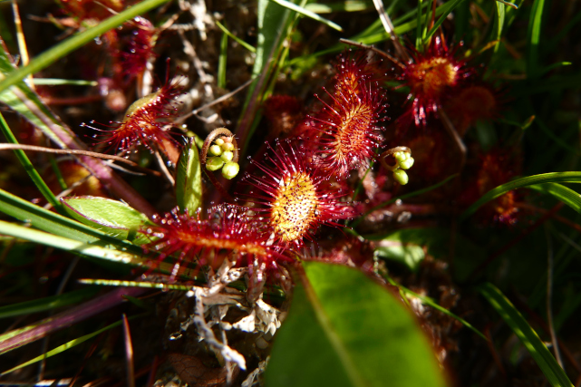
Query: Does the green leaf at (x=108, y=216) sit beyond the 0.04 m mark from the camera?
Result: yes
